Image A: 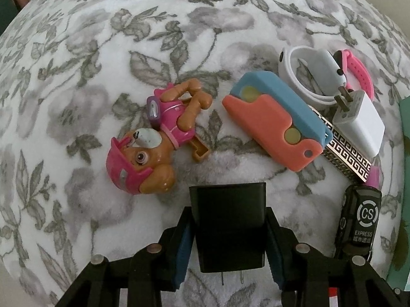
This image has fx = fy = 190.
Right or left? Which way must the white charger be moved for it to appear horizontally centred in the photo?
left
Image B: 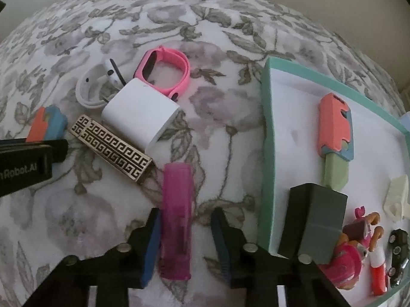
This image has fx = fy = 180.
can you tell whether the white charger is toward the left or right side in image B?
left
